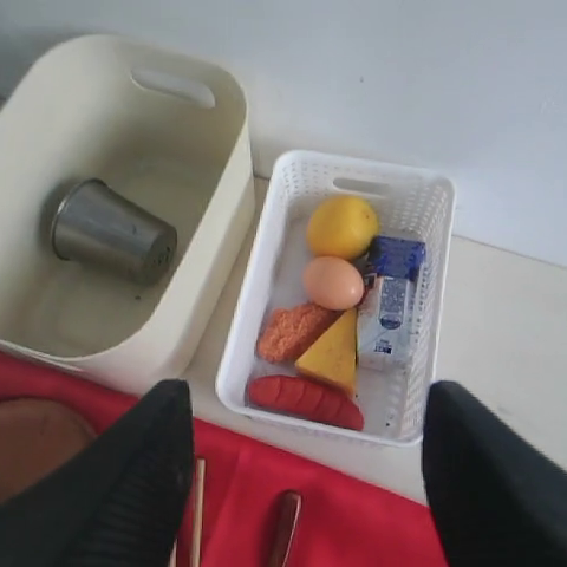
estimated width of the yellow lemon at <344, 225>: 5.9cm
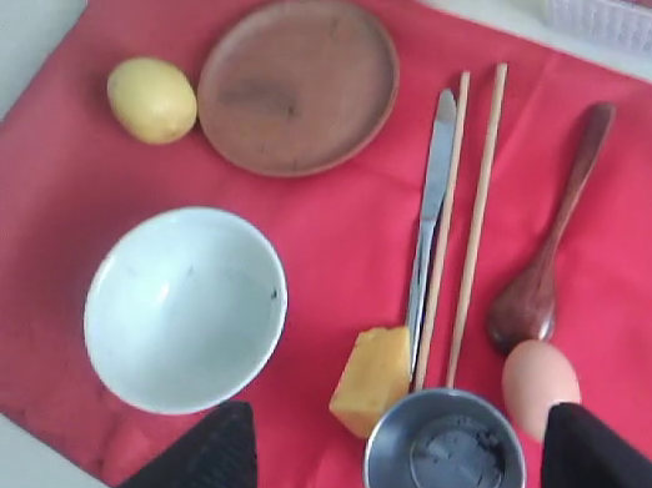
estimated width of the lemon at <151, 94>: 5.5cm
